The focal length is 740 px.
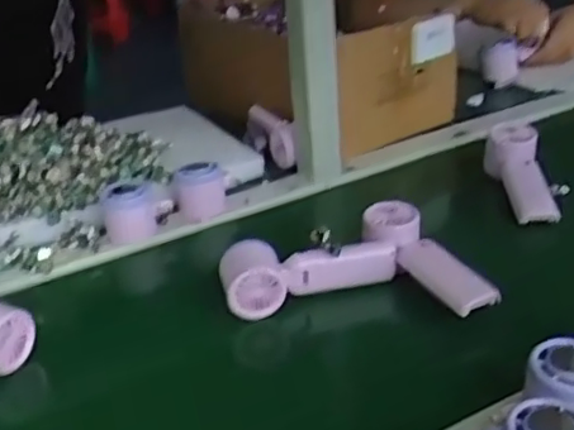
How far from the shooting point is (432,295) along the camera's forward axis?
674 mm

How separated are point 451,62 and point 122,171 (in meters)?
0.44

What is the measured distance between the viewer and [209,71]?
1.11 m

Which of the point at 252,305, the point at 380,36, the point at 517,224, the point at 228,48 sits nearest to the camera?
the point at 252,305

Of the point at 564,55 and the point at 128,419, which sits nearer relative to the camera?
the point at 128,419

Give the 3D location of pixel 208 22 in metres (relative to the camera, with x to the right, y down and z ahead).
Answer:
(-0.113, -0.277, 1.064)

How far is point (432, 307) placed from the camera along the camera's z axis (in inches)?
26.75

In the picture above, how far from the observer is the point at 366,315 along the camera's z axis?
2.378 feet

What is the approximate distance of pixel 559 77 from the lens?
1.10 metres

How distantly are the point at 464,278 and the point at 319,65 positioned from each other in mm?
307

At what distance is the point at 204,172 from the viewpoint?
0.84m

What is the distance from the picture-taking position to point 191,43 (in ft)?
3.69

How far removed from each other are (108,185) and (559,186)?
0.50 meters

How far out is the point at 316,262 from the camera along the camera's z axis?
0.69 meters

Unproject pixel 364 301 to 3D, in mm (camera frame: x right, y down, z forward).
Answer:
(75, 84, 723)

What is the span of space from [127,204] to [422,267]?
33.3cm

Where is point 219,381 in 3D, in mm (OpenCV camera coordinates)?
(-69, 170, 760)

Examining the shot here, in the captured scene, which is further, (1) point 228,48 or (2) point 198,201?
(1) point 228,48

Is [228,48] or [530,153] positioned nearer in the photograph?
[530,153]

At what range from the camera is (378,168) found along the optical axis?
92.6cm

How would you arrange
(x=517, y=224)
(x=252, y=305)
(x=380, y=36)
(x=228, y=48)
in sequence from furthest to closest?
(x=228, y=48) > (x=380, y=36) > (x=517, y=224) > (x=252, y=305)

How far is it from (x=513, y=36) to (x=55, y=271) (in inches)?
28.60

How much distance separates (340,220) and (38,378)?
1.352 feet
